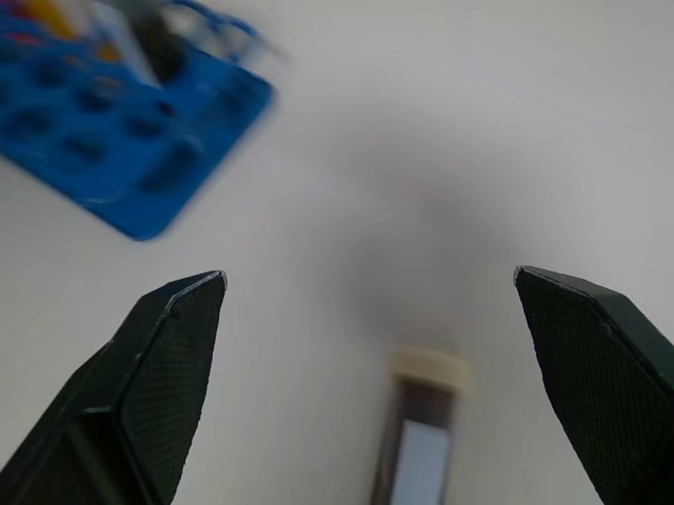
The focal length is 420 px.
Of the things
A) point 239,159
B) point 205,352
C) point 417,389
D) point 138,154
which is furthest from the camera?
point 239,159

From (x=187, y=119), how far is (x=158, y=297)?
166mm

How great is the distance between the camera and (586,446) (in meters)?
0.073

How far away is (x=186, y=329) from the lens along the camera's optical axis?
0.076 m

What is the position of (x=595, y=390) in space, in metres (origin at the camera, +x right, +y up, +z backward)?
(0.045, -0.023, -0.071)

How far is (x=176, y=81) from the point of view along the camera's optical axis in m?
0.221

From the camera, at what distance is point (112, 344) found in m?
0.064

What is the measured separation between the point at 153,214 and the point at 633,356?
23.0 cm

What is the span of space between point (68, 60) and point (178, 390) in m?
0.245

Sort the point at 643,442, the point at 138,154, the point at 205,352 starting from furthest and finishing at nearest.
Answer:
1. the point at 138,154
2. the point at 205,352
3. the point at 643,442

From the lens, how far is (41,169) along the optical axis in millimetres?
204

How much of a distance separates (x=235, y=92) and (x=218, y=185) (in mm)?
68

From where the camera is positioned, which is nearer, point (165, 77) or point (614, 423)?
point (614, 423)

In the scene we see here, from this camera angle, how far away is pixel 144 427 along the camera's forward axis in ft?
0.200

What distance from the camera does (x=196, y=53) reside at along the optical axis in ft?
0.758

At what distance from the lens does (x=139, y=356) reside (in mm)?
62

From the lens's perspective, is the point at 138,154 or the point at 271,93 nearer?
the point at 138,154

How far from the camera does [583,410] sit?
0.243 ft

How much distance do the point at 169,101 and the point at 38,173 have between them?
74 millimetres

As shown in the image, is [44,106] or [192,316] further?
[44,106]

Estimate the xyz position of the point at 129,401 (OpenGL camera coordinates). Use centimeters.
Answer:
(-2.9, -2.1, -5.8)

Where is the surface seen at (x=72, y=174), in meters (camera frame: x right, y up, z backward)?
(-0.129, 0.040, -0.202)
